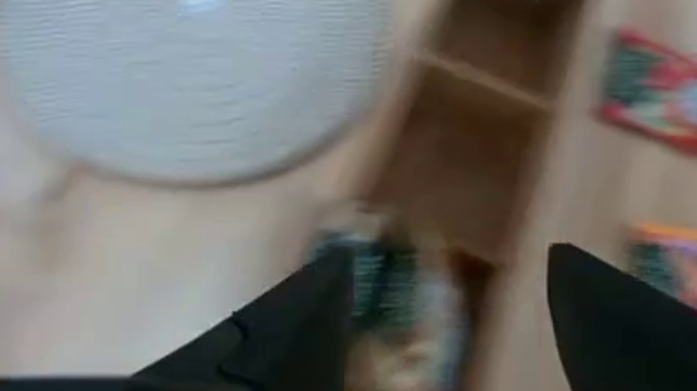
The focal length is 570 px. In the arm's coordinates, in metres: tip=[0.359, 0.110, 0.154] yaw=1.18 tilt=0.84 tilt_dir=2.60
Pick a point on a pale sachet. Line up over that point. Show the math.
Pale sachet: pixel (400, 313)
Spot straight below the gripper: (395, 350)
Offset right in the picture ~ 0.002 m
Offset up in the picture ~ 0.012 m
Picture right, in the arm's axes = (cos(yaw), sin(yaw)) = (cos(1.18), sin(1.18)) = (0.381, 0.925)
Picture up, in the arm's axes = (-sin(yaw), cos(yaw)) = (-0.925, 0.381)
Move = offset right * picture right + offset up * picture up = 0.002 * (0.381, 0.925) + 0.012 * (-0.925, 0.381) = (-0.010, 0.006) m
New position = tip + move = (0.359, 0.110) + (-0.010, 0.006) = (0.349, 0.116) m
Length of the move = sqrt((-0.010)**2 + 0.006**2) = 0.012 m
Lined up already (within 0.02 m)? 0.012 < 0.02, so yes
